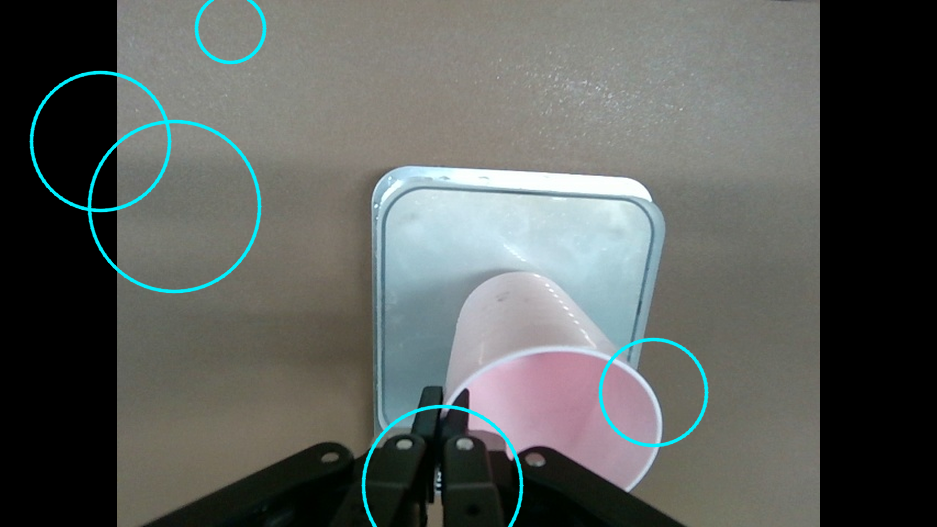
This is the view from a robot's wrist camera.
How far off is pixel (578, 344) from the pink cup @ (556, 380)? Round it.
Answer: 7 centimetres.
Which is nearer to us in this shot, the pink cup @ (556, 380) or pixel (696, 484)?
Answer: The pink cup @ (556, 380).
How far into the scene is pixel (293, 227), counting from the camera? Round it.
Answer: 23 centimetres.
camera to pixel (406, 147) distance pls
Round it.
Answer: 22 centimetres.
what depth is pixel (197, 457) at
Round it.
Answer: 27 centimetres.
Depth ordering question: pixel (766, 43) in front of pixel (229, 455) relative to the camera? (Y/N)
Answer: Y.
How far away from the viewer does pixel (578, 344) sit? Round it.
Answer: 13 centimetres.
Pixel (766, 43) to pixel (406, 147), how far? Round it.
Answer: 20 centimetres.
